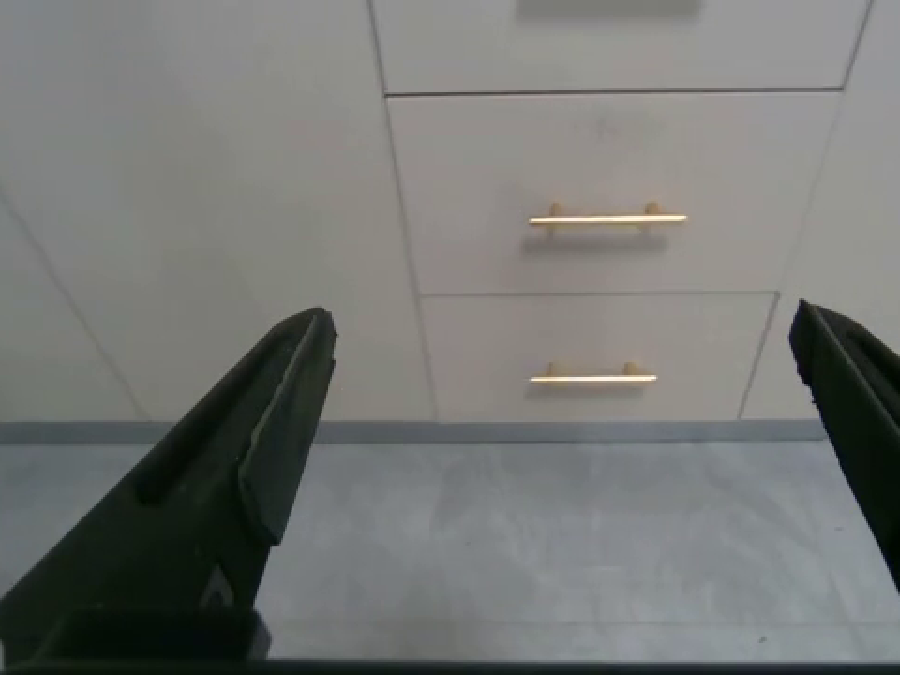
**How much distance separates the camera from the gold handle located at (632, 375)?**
84 centimetres

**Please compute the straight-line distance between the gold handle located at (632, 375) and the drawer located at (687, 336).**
9 centimetres

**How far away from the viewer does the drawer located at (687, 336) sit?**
80 centimetres

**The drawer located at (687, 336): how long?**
44 centimetres

